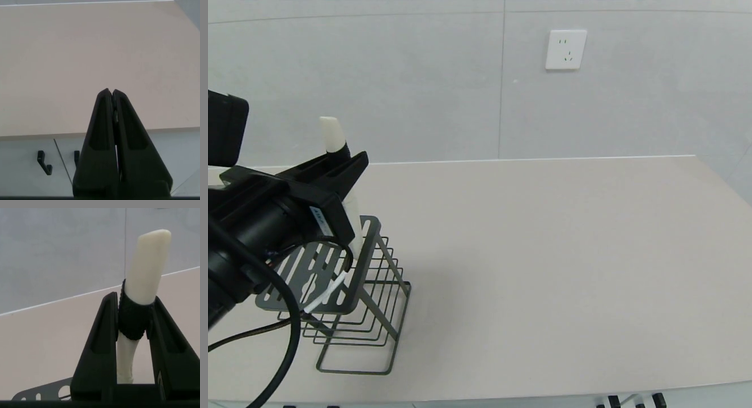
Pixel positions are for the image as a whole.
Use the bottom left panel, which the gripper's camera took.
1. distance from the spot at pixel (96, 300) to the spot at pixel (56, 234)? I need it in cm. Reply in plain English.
The real-world distance between the spot at pixel (96, 300) and the spot at pixel (56, 234) is approximately 21.5 cm.
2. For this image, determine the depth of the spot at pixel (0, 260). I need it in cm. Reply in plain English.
From the viewpoint of this photo, the spot at pixel (0, 260) is 45.7 cm away.
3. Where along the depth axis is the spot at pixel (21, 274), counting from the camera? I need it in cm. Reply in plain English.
In this image, the depth of the spot at pixel (21, 274) is roughly 49.6 cm.
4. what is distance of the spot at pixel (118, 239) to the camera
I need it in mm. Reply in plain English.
From the lens, the spot at pixel (118, 239) is about 534 mm away.
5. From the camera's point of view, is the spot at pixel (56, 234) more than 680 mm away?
No
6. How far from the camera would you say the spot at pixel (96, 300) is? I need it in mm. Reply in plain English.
Along the camera's viewing axis, the spot at pixel (96, 300) is 576 mm out.
